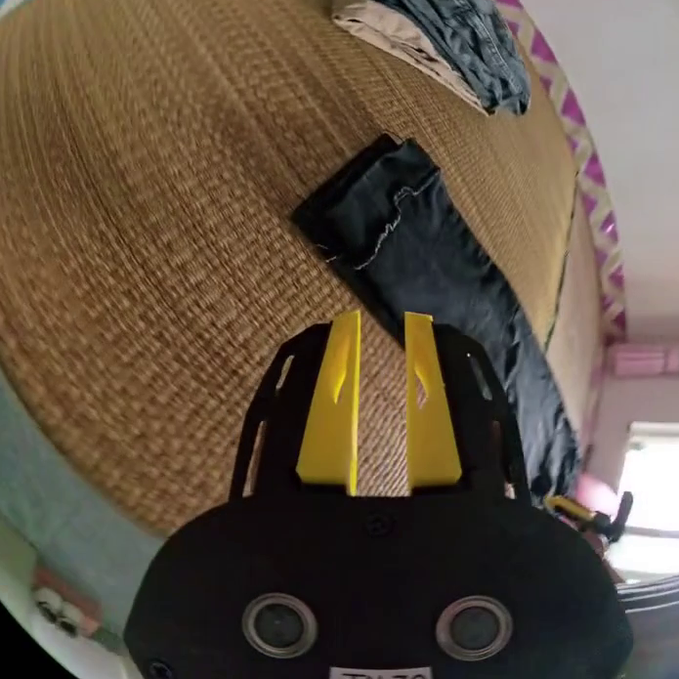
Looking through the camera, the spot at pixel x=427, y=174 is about 0.298 meters away.
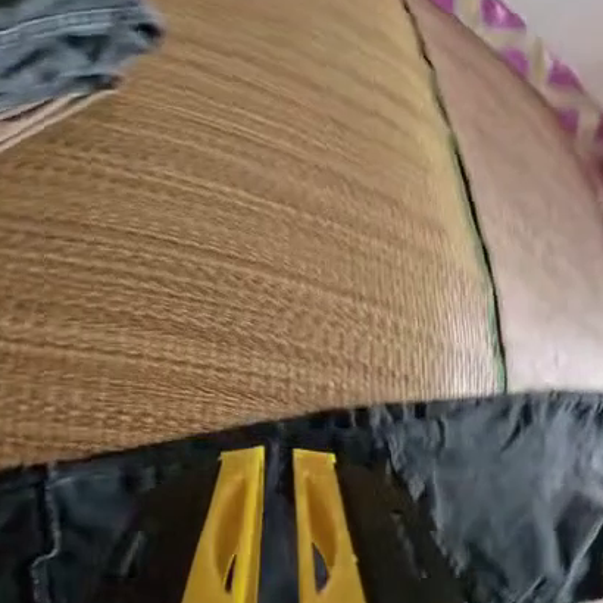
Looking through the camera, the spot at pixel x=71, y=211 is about 0.334 meters away.
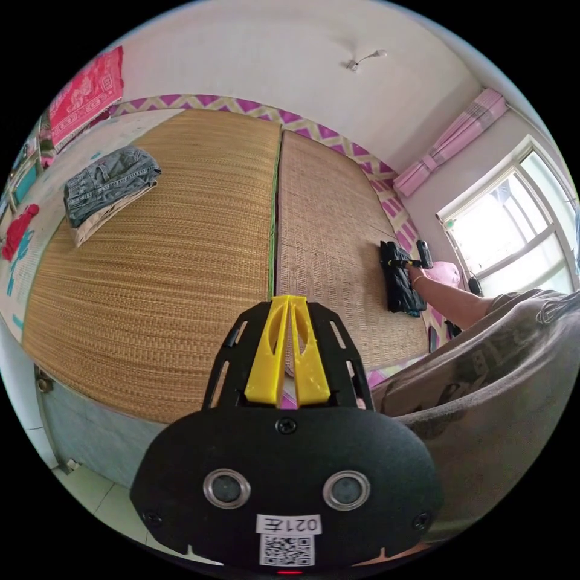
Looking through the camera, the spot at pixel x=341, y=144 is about 1.504 meters away.
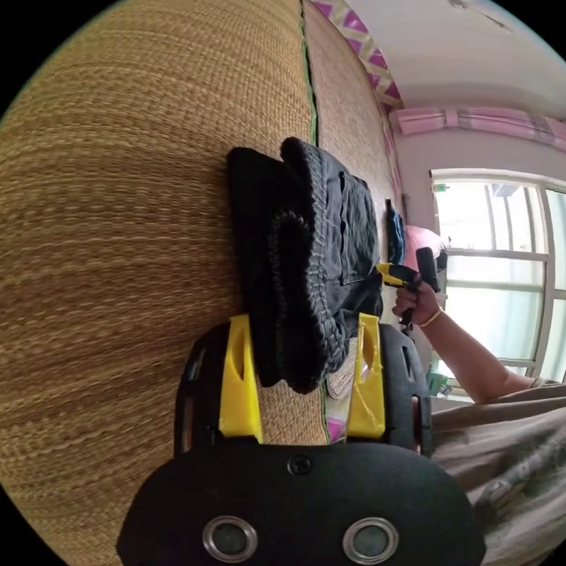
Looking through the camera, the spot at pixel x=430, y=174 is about 1.515 meters away.
